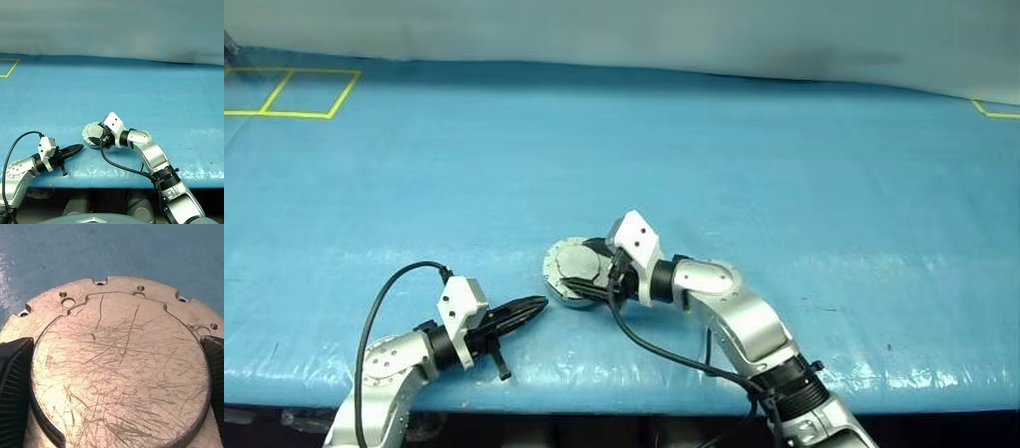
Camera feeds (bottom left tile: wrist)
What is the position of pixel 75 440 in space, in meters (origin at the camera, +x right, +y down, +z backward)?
(-0.009, 0.026, -0.080)

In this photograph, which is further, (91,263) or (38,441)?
(91,263)

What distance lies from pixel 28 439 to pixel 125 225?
0.194m

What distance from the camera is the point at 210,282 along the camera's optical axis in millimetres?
200

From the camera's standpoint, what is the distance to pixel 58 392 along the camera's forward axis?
0.089 m

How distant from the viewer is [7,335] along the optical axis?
0.100 metres

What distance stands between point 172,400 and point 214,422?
15 millimetres

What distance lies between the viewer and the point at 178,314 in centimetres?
11.7

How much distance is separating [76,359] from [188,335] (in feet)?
0.121

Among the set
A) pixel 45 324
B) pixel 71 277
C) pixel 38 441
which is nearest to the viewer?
pixel 38 441

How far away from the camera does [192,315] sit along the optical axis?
118 millimetres

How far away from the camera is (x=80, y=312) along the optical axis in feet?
0.361

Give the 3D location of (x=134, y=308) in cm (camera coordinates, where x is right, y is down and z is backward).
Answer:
(0.8, -1.0, -11.2)

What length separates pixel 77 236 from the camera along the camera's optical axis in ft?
0.752

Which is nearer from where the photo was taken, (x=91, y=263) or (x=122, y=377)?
(x=122, y=377)

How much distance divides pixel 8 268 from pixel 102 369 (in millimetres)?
145

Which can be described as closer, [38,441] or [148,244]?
[38,441]

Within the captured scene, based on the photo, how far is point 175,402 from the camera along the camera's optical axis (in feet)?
0.288

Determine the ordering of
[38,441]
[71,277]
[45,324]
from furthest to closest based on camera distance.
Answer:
[71,277]
[45,324]
[38,441]

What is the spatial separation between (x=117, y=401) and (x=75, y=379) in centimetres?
1.4

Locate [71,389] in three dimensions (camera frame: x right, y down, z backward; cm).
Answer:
(-1.2, 1.5, -9.0)

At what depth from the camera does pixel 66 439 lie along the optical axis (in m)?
0.080
